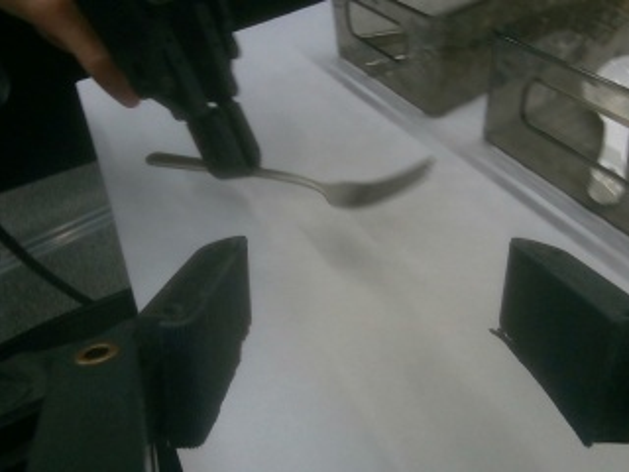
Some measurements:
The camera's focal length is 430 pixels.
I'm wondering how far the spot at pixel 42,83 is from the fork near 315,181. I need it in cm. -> about 119.6 cm
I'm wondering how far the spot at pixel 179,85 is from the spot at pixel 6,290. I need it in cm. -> about 124.6 cm
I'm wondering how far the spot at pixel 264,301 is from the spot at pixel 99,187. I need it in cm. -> about 134.3 cm
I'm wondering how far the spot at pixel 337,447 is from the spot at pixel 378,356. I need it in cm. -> about 4.5 cm
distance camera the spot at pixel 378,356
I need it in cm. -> about 20.6 cm
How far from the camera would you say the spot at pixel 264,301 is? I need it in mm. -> about 239 mm
